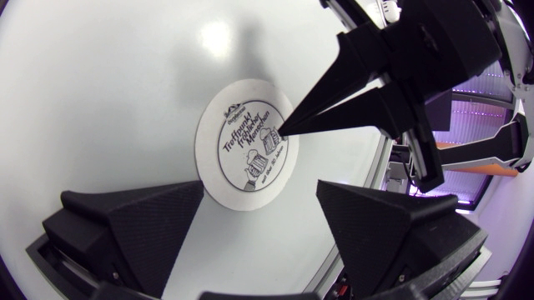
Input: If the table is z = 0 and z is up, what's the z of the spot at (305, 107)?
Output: 3.9 centimetres
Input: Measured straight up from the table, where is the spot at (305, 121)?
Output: 3.8 centimetres
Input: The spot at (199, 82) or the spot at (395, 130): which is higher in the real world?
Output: The spot at (395, 130)
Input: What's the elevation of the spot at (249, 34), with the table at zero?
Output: 0.0 centimetres
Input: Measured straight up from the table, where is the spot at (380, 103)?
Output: 8.6 centimetres
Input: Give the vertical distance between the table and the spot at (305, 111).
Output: 3.9 centimetres
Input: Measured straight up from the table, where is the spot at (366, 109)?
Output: 7.8 centimetres
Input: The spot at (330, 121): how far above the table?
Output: 5.5 centimetres
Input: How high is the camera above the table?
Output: 10.8 centimetres
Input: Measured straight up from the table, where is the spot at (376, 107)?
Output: 8.4 centimetres
